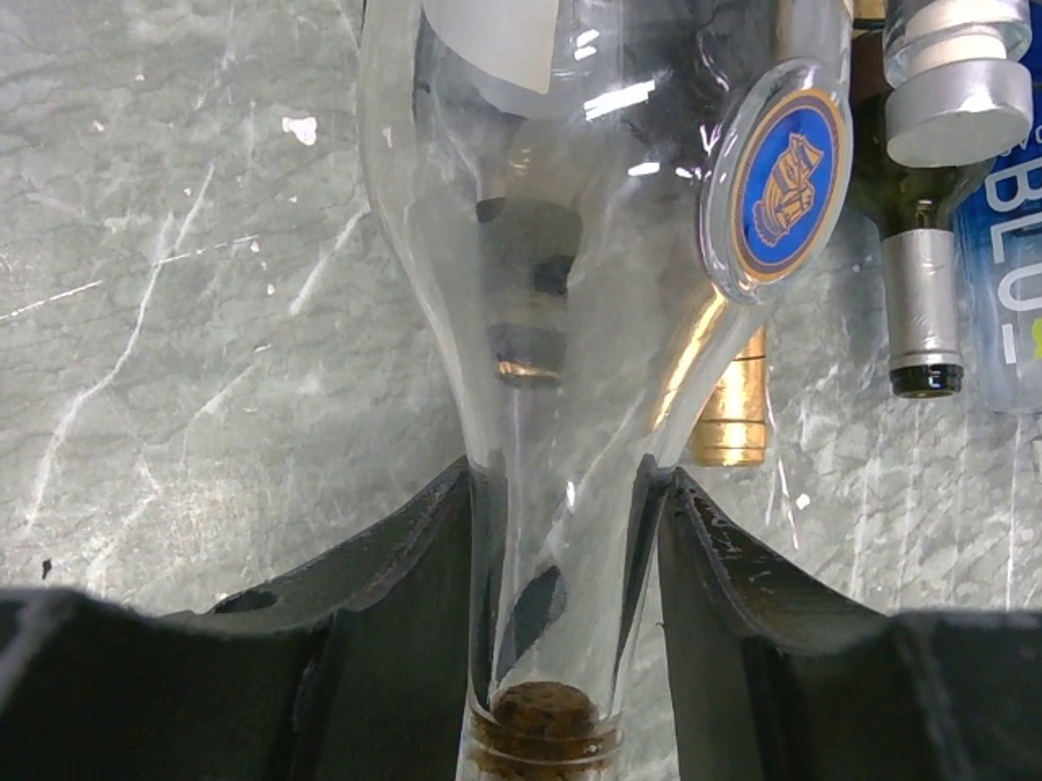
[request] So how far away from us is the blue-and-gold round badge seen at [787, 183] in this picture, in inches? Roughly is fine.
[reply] 4
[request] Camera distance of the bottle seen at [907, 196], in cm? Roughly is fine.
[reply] 29
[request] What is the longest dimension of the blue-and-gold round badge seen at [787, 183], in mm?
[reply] 28
